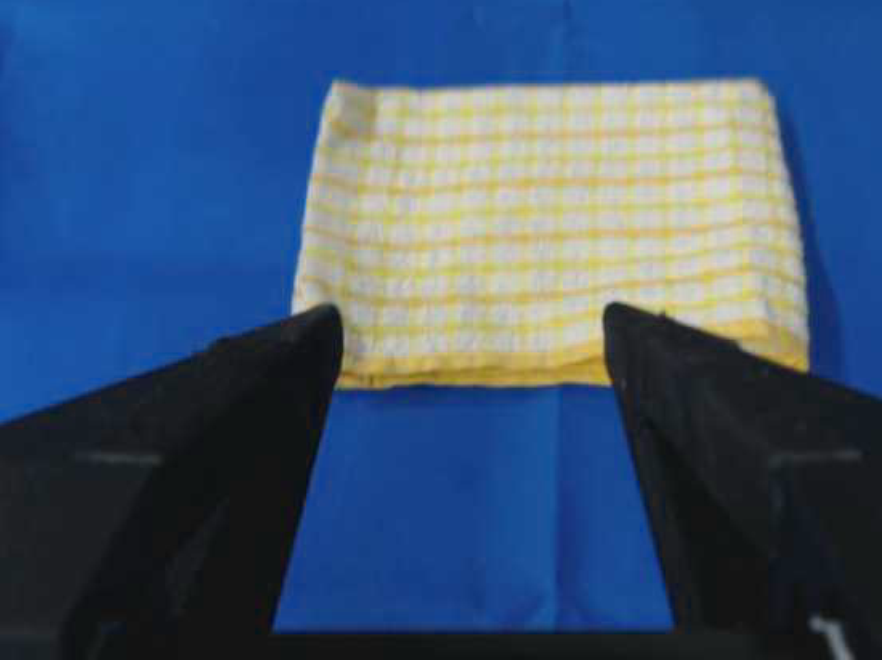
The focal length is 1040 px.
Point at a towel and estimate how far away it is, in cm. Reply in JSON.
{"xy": [480, 218], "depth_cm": 39.4}
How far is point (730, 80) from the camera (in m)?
0.43
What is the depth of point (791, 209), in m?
0.38
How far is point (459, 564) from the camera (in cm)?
31.8
